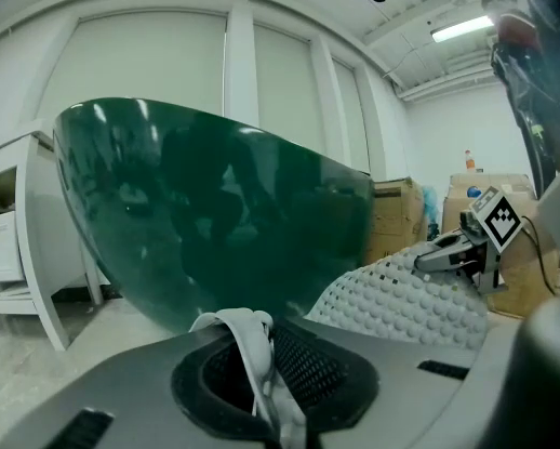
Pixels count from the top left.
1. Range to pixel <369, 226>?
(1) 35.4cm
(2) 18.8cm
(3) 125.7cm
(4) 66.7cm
4
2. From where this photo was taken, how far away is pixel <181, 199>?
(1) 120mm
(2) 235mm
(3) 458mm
2
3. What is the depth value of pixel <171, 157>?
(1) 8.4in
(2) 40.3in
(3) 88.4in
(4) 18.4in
1
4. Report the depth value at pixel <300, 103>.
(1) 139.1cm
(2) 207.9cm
1
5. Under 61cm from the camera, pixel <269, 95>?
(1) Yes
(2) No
2
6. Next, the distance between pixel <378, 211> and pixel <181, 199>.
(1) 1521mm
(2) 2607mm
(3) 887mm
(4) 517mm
3
